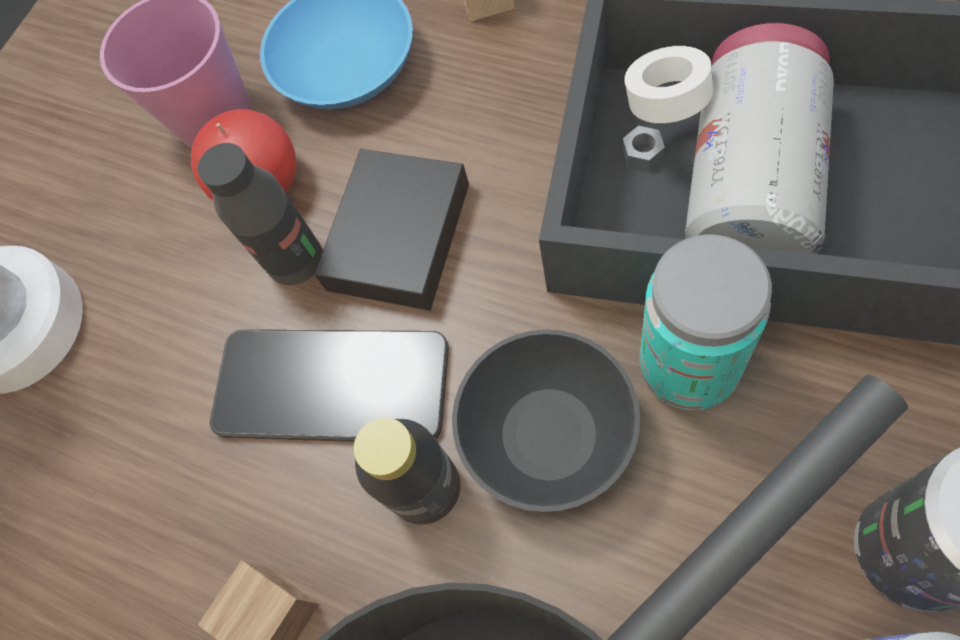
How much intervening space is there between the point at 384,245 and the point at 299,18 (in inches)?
9.11

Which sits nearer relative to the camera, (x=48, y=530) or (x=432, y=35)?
(x=48, y=530)

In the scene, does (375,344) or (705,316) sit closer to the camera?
(705,316)

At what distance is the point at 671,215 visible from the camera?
559mm

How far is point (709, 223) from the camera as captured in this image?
483mm

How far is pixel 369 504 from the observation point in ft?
1.69

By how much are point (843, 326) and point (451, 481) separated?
0.26 m

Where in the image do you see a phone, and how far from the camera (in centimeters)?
(327, 382), 54.2 centimeters

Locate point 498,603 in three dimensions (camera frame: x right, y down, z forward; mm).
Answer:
(10, 149, 427)

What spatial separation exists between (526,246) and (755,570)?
25.4cm

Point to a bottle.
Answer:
[260,214]

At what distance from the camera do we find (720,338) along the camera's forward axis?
398 mm

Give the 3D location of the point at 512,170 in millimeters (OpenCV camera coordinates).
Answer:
(24, -110, 595)

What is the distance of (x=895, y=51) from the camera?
0.54m

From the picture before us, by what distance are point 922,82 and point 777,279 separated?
21.6 centimetres

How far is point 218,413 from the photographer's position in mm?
544

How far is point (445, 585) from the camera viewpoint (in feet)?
1.24

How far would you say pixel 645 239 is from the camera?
18.70 inches

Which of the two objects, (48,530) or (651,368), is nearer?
(651,368)
